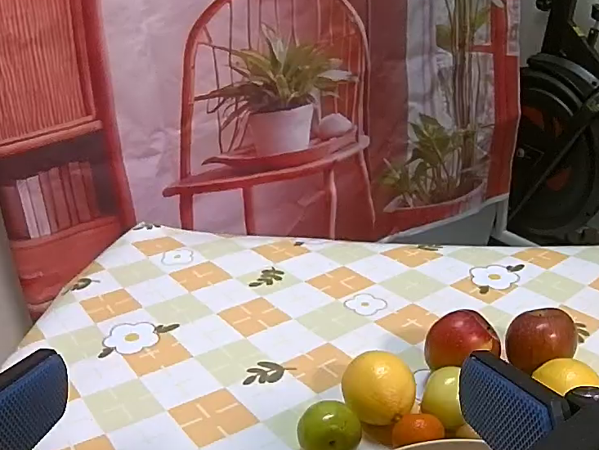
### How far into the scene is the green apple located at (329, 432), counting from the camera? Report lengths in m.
0.397 meters

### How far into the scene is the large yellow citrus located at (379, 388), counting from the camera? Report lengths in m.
0.425 meters

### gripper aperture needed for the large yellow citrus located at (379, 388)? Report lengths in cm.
5.5 centimeters

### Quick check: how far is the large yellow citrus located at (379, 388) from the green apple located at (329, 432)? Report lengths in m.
0.053 meters

